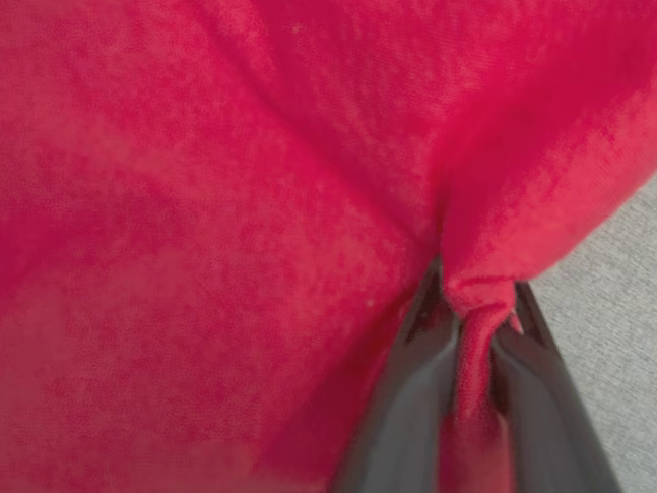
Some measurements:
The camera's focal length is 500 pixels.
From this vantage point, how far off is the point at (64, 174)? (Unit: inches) It's roughly 4.6 inches from the lens.
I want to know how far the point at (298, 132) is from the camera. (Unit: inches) Somewhere near 4.3 inches.
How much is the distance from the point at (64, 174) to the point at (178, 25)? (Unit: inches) Best guess: 1.5 inches.
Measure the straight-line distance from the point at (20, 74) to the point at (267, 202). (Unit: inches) approx 2.2 inches
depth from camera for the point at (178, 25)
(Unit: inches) Close to 4.4 inches.
